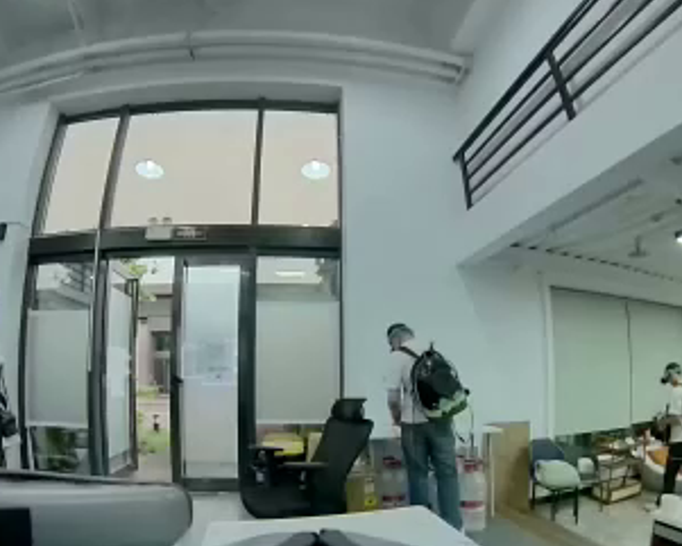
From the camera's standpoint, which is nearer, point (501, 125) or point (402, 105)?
point (501, 125)

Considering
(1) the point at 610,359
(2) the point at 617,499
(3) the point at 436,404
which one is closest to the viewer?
(3) the point at 436,404

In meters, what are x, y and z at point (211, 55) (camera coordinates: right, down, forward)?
(-1.415, -2.575, 3.689)

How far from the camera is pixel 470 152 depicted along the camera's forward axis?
12.247 ft

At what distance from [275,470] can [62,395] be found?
8.487ft

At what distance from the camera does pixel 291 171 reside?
391.3 centimetres

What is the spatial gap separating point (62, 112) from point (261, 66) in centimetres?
256.9

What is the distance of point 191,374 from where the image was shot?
3.106 m

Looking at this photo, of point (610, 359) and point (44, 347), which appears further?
point (610, 359)

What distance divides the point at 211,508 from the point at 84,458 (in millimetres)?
1612

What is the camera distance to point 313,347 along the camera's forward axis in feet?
11.029

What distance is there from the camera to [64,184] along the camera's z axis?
3.476 meters

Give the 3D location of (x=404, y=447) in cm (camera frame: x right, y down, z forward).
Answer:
(47.2, 122.2, 219.9)

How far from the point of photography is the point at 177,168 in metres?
3.725

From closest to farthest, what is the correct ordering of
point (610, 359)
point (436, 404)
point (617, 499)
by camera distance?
1. point (436, 404)
2. point (617, 499)
3. point (610, 359)

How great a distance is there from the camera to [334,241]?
11.992 feet

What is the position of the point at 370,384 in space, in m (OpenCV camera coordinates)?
(0.289, 1.040, 3.116)

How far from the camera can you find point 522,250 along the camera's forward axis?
3726 mm

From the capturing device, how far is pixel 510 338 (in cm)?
343.1

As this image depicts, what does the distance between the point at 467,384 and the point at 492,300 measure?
0.946m

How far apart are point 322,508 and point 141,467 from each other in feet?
9.346

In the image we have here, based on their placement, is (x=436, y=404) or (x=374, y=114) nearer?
(x=436, y=404)

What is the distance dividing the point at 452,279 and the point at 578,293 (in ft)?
6.077
